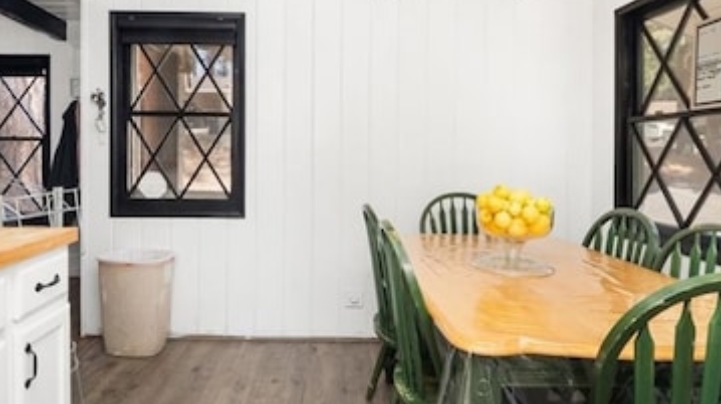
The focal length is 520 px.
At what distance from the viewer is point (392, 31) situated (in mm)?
3029

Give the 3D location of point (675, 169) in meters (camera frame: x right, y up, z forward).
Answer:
(1.52, 0.17, 2.61)

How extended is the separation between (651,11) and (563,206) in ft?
3.82

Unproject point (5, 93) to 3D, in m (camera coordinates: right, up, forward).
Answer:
(-3.09, 0.95, 4.34)

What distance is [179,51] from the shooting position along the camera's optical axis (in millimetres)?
3075

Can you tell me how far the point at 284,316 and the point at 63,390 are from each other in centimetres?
167

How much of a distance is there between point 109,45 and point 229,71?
714mm

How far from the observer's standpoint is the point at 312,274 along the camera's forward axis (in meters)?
3.15

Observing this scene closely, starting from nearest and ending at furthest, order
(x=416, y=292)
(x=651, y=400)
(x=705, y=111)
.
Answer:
1. (x=651, y=400)
2. (x=416, y=292)
3. (x=705, y=111)

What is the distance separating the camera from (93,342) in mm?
3026

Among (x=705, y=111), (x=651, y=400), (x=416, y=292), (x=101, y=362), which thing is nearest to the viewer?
(x=651, y=400)

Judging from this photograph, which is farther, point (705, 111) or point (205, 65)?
point (205, 65)

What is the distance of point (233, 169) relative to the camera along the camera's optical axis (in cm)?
308

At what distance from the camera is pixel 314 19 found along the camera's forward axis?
2990 mm

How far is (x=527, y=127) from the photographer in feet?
10.4

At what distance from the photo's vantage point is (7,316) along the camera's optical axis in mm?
1303

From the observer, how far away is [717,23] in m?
2.25

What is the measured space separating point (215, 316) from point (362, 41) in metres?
1.84

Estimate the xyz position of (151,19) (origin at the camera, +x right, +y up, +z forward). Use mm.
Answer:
(-1235, 1081, 2950)

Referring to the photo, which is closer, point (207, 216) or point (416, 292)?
point (416, 292)

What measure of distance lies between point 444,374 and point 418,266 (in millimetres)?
630

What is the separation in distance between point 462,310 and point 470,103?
1.91 metres
